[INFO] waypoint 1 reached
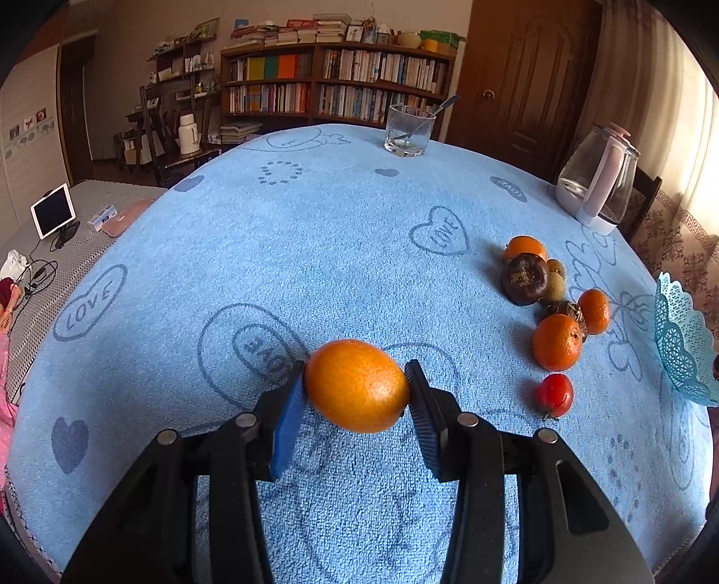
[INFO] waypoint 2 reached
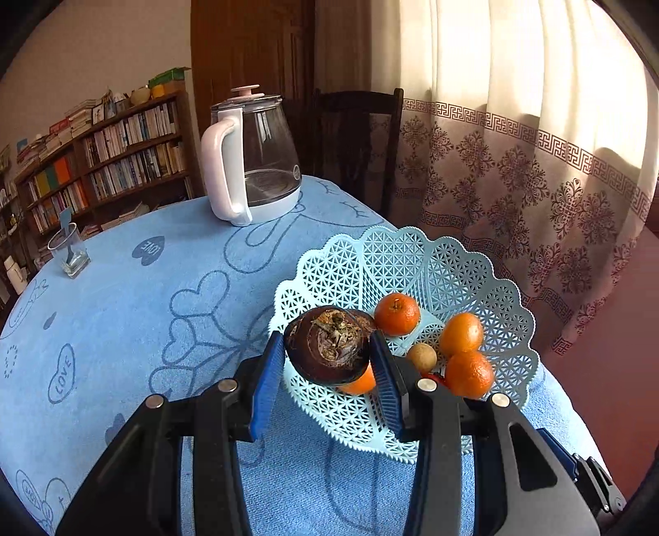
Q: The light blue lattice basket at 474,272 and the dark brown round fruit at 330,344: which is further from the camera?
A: light blue lattice basket
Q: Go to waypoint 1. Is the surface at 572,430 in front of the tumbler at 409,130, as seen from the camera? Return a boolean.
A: True
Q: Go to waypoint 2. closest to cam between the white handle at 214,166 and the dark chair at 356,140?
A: white handle
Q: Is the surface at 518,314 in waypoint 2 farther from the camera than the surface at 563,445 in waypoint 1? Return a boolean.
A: True
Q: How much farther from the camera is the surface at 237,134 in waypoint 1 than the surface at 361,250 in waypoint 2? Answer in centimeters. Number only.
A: 139.5
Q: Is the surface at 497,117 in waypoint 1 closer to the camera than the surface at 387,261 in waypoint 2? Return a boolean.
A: False
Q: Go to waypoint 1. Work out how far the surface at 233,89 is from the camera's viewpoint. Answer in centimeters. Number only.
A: 151.4
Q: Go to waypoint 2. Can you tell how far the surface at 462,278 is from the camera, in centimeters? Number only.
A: 23.3
